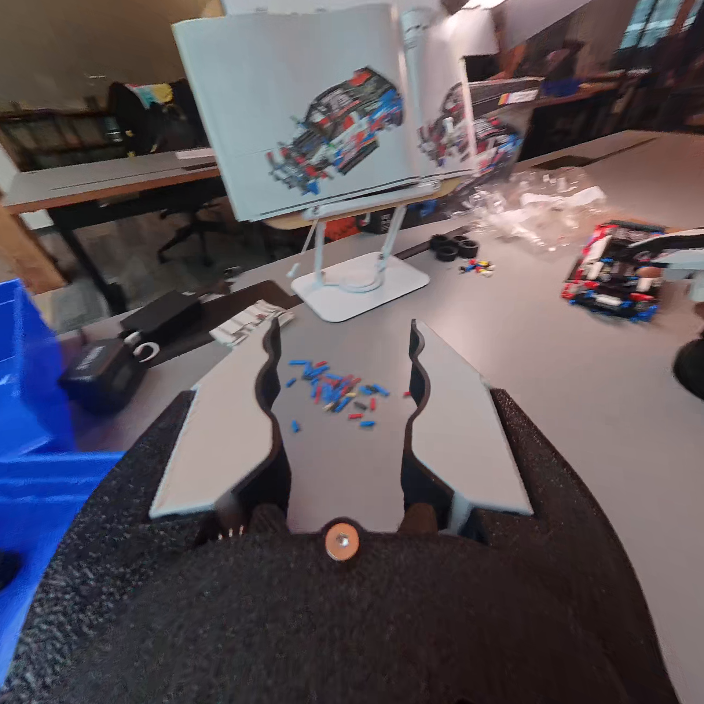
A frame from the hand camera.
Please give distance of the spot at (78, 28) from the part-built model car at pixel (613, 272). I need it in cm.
Roughly 430.6 centimeters.
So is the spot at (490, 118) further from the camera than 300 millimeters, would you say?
Yes
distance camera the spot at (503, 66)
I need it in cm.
Approximately 63.8 centimeters.
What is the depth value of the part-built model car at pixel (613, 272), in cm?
46.8 centimeters from the camera.
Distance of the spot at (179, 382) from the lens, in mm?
Roughly 397 millimeters.
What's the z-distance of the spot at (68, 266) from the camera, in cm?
Roughly 223.5 centimeters.
